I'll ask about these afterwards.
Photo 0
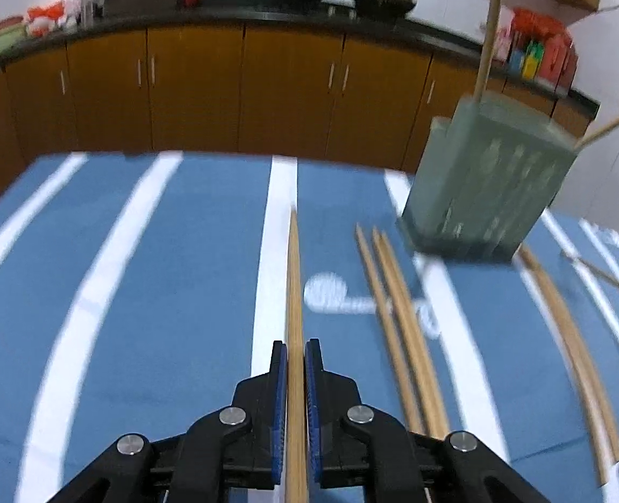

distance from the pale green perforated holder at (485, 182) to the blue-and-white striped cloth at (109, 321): 11.7 inches
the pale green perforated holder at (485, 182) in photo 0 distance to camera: 9.3 inches
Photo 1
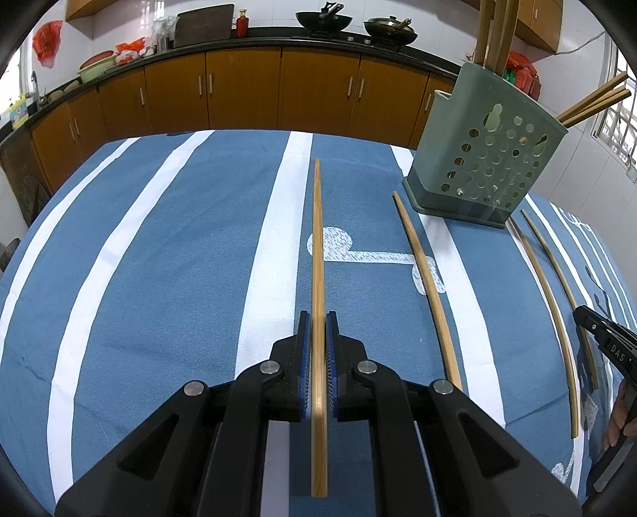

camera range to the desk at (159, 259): 5.7 inches
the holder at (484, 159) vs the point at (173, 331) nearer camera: the point at (173, 331)
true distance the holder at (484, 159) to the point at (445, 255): 3.6 inches
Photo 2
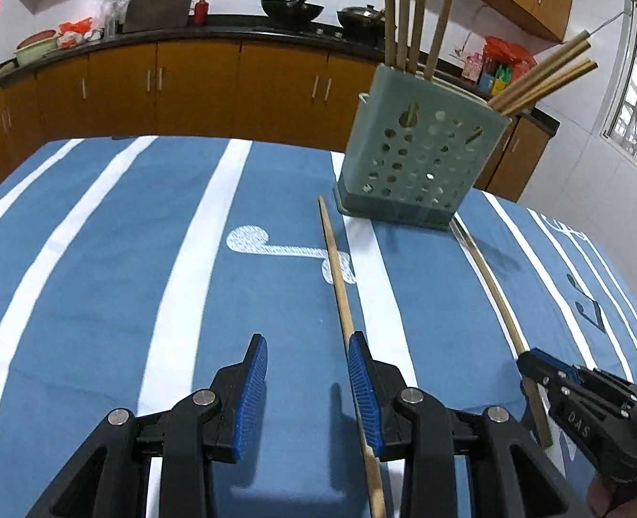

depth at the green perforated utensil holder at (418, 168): 9.7 inches
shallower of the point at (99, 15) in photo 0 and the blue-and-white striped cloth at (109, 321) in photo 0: the blue-and-white striped cloth at (109, 321) in photo 0
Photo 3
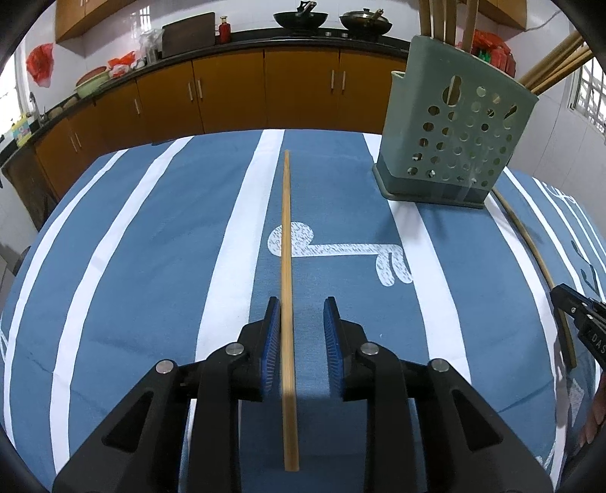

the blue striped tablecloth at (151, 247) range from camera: 6.2 inches
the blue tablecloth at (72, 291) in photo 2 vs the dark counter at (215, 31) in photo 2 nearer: the blue tablecloth
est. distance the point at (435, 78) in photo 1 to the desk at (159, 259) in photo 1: 57.2 inches
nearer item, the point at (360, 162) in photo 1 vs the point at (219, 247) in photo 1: the point at (219, 247) in photo 1
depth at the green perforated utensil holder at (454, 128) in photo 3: 5.4 inches
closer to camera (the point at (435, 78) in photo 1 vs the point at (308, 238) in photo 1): the point at (308, 238) in photo 1
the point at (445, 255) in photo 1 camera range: 7.1 inches
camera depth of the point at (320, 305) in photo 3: 5.3 inches
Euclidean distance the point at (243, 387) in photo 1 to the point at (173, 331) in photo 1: 3.0 inches
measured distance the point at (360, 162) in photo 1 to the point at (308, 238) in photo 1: 5.3 inches
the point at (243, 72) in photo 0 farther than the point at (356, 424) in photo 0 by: 42.4 inches
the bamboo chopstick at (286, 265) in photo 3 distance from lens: 5.9 inches
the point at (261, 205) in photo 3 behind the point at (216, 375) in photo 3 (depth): 5.0 inches
